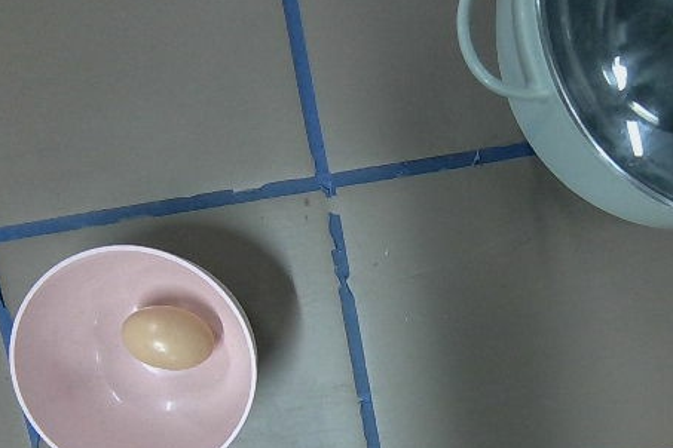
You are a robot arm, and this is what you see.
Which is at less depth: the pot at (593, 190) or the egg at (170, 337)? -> pot
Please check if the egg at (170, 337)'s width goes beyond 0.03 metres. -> yes
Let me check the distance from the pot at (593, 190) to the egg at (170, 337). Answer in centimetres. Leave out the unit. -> 28.2
